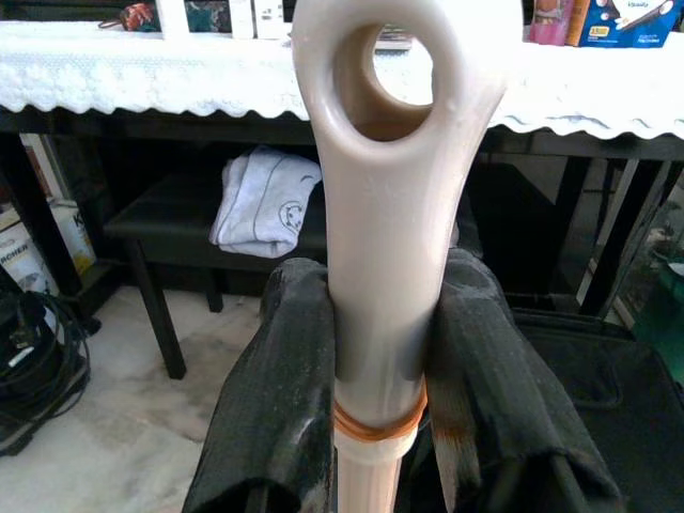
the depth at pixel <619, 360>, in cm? 82.6 centimeters.
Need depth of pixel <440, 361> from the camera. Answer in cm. 7.8 centimeters.
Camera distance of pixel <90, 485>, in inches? 33.2 inches.
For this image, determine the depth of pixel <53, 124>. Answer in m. 0.775 meters.
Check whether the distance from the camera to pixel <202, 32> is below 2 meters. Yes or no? Yes.
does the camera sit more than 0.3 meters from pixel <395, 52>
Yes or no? Yes.
